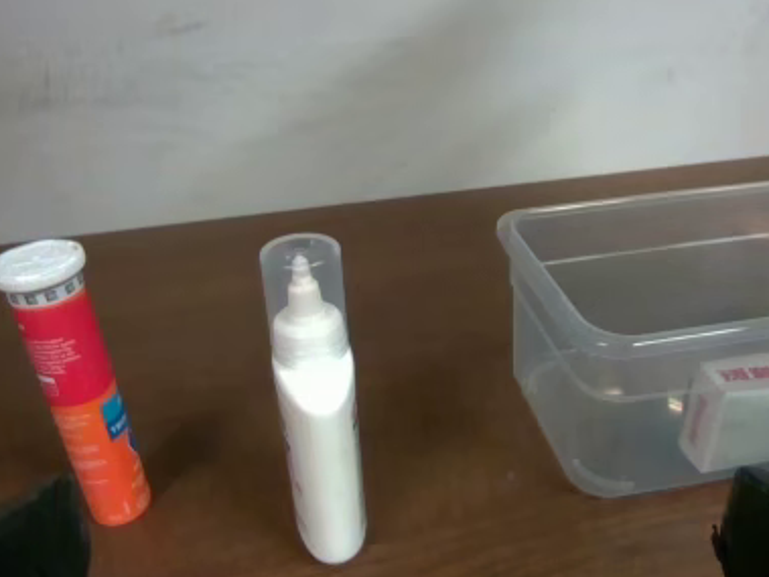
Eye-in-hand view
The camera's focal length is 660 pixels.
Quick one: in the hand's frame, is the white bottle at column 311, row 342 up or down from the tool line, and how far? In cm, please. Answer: Down: 5.5 cm
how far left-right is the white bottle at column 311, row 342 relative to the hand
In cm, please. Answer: Left: 3.5 cm
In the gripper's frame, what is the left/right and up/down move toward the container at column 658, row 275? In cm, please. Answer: Right: 15.0 cm, then down: 10.3 cm
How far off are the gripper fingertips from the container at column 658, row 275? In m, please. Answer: ~0.338 m
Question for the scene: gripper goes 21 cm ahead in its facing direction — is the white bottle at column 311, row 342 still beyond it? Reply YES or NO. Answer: NO
